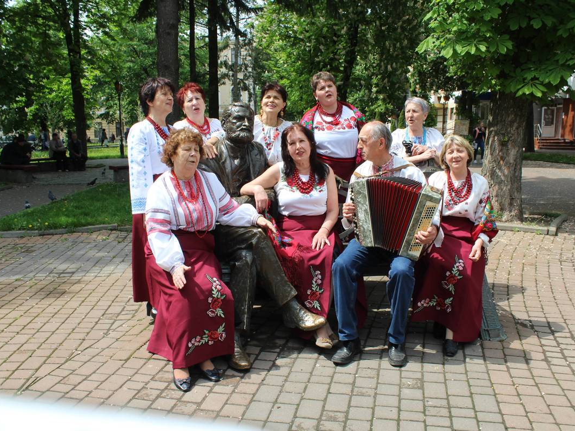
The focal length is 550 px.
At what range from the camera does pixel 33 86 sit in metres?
15.1

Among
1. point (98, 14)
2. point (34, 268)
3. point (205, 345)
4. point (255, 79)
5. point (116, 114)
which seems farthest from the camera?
point (116, 114)

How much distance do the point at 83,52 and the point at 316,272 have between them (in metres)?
19.8

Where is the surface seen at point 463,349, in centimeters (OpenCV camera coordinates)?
(143, 109, 448)

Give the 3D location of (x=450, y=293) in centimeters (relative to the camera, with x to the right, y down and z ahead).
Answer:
(134, 64, 452)

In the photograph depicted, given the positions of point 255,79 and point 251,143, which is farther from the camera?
point 255,79

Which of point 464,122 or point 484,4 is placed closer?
point 484,4

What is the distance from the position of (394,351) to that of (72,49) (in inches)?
766

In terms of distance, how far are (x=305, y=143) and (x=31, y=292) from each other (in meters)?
3.54

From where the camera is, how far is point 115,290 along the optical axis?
618 centimetres

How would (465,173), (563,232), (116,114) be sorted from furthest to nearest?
(116,114) → (563,232) → (465,173)

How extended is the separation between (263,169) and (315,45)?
12.4 meters

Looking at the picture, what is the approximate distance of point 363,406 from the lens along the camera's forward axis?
3597 millimetres

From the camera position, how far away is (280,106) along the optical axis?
5482 mm

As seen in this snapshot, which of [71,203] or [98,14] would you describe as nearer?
[71,203]

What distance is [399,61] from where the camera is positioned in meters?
16.0

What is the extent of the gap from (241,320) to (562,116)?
3410 centimetres

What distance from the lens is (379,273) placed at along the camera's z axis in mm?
4802

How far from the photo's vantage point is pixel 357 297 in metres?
4.76

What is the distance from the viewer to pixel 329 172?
494cm

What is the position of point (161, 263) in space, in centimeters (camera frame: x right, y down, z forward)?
(-92, 35, 404)

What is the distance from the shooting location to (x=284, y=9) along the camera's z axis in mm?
12119

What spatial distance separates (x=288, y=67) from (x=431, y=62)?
662 cm
